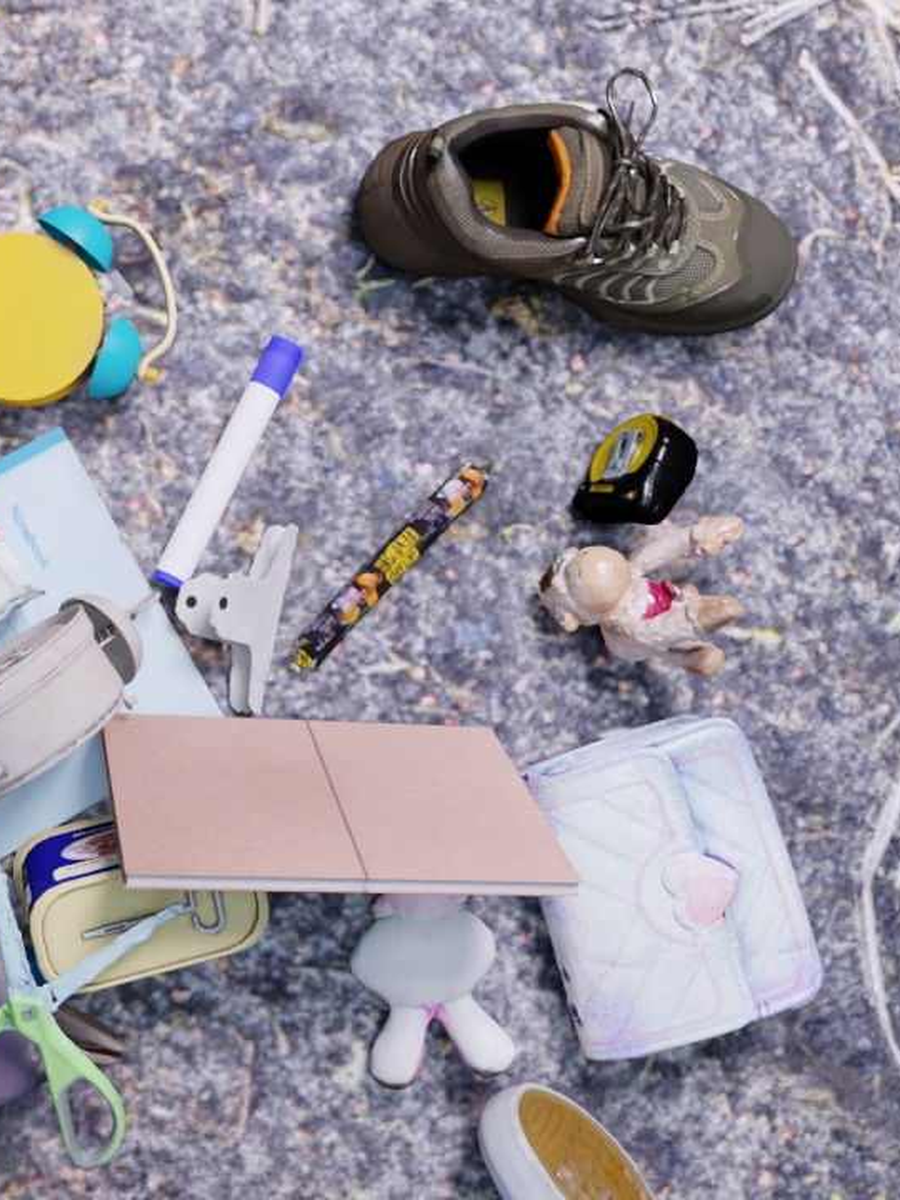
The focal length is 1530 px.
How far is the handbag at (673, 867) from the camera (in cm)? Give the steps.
Opposite edges: (627, 730), (712, 1037)
Physical span parallel to the image plane ≈ 16.7 cm
Span in the image = √((712 - 627)² + (1037 - 730)²) = 319 px
Distance from the camera = focal length × physical span / span in the image = 1530 × 16.7 / 319 = 80.1 cm
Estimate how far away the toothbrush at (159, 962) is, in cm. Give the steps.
Opposite edges: (33, 966), (262, 940)
Physical span parallel to the image plane ≈ 11.8 cm
Span in the image = √((262 - 33)² + (966 - 940)²) = 230 px
Distance from the camera = focal length × physical span / span in the image = 1530 × 11.8 / 230 = 78.5 cm
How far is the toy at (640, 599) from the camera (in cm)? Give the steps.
Opposite edges: (540, 600), (740, 602)
Physical span parallel to the image plane ≈ 10.6 cm
Span in the image = √((740 - 540)² + (602 - 600)²) = 200 px
Distance from the camera = focal length × physical span / span in the image = 1530 × 10.6 / 200 = 81.1 cm
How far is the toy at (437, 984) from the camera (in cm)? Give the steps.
Opposite edges: (405, 893), (405, 1087)
Physical span parallel to the image plane ≈ 10.0 cm
Span in the image = 1087 - 893 = 194 px
Distance from the camera = focal length × physical span / span in the image = 1530 × 10.0 / 194 = 78.9 cm
